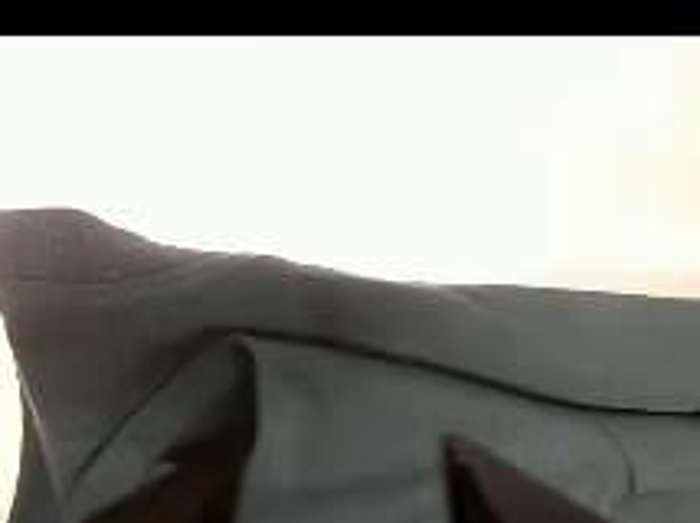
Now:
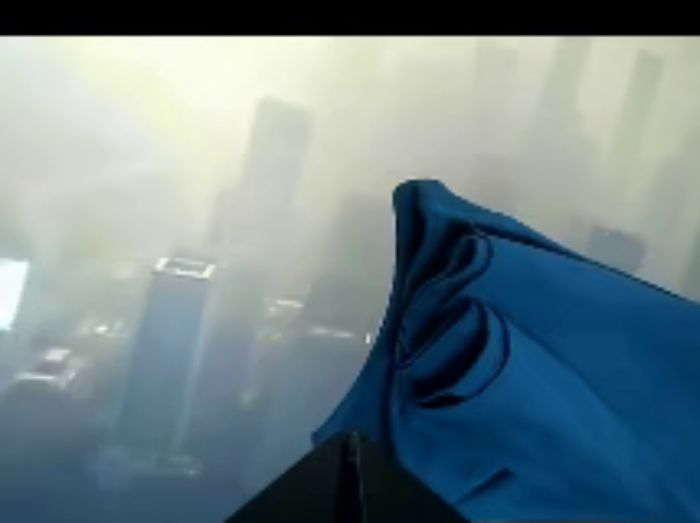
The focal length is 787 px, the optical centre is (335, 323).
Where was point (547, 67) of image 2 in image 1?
out of view
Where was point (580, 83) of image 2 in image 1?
out of view
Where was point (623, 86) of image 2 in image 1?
out of view
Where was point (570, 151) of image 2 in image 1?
out of view
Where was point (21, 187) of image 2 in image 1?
out of view
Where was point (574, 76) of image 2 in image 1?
out of view
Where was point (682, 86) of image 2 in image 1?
out of view
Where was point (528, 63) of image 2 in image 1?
out of view
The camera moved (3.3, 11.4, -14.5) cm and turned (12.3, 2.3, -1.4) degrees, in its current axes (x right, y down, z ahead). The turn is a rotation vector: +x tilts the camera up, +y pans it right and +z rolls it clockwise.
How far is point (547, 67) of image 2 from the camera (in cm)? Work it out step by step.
In image 1: out of view, so can't triangulate
Depth ~ 45.3 cm
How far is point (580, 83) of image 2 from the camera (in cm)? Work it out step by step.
In image 1: out of view, so can't triangulate
Depth ~ 46.4 cm
